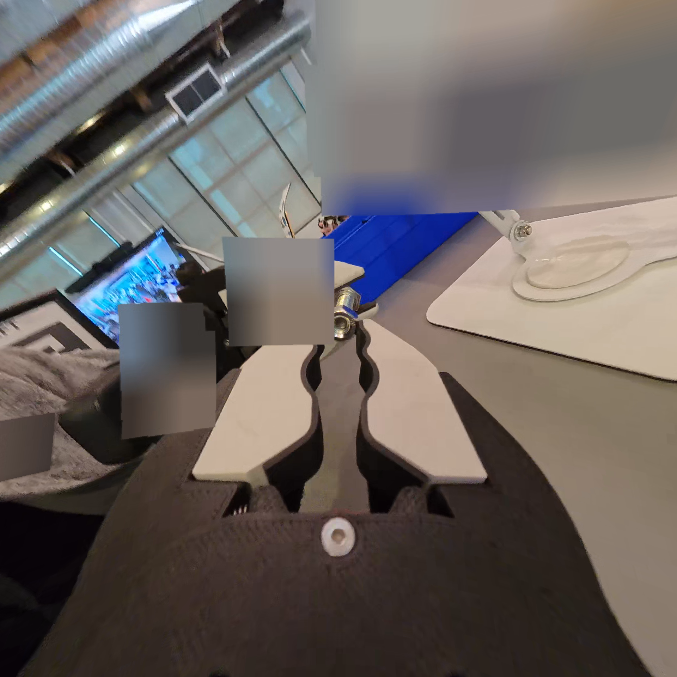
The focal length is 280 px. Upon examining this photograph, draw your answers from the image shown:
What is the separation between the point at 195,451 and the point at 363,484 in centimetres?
16.3

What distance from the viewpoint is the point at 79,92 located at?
2.393m

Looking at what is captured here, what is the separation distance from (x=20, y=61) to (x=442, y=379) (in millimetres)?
3808

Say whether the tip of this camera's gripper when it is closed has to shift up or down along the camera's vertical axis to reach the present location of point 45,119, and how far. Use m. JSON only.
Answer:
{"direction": "up", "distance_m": 1.843}

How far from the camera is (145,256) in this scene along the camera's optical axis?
349.3cm

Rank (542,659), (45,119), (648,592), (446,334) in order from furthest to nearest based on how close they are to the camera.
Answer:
(45,119) → (446,334) → (648,592) → (542,659)

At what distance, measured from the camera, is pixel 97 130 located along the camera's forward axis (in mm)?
3467

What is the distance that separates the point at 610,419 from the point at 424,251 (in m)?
0.350

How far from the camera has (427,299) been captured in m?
0.345

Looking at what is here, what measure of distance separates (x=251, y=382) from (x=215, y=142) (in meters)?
5.617

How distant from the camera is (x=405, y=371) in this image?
0.312ft

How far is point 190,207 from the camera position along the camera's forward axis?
455.6cm

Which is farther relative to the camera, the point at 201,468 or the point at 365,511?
the point at 365,511

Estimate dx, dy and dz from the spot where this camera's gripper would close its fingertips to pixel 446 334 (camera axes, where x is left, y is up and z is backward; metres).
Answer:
(-0.103, -0.004, -0.126)

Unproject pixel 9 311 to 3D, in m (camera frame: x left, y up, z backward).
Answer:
(0.718, 0.059, -0.620)

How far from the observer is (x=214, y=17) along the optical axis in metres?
2.678

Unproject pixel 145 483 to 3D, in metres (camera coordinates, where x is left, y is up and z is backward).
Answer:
(0.042, -0.032, -0.062)

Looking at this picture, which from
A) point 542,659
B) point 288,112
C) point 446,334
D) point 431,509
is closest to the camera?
point 542,659

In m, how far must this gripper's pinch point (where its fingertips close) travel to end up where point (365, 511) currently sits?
0.128

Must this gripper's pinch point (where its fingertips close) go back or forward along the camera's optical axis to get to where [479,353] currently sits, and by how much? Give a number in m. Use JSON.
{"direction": "forward", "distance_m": 0.082}

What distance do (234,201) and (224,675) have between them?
5.523 meters

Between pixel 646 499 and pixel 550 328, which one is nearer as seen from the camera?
pixel 646 499

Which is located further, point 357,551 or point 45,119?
point 45,119

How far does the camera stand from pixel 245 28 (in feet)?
12.264

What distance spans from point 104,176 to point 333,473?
16.085 ft

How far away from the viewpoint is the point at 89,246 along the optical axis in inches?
162.18

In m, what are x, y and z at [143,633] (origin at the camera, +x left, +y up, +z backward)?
(0.027, -0.041, -0.040)
